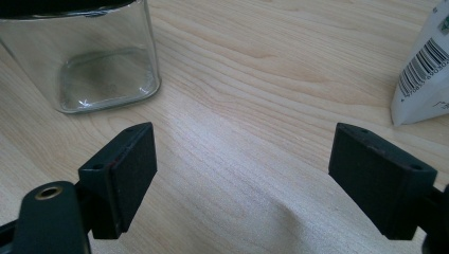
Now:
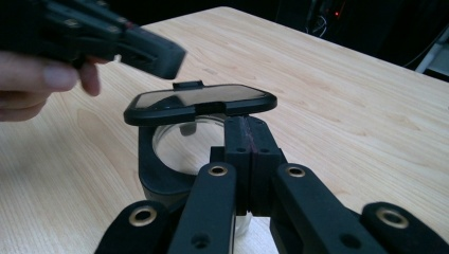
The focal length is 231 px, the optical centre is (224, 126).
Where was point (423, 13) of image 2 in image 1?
out of view
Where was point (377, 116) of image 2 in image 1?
out of view
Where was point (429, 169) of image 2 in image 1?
[357, 32]
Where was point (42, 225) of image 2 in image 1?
out of view
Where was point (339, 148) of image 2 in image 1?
[269, 22]
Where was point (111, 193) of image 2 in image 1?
out of view
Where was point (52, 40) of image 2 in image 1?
out of view
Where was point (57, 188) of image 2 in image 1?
out of view
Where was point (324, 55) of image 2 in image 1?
out of view
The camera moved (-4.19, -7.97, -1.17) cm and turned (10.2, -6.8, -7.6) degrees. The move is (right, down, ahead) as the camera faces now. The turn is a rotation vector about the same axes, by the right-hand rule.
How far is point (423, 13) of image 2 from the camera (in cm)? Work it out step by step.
Match in image 1: out of view, so can't triangulate
Depth ~ 131.4 cm
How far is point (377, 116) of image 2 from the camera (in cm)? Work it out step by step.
Match in image 1: out of view, so can't triangulate
Depth ~ 29.9 cm
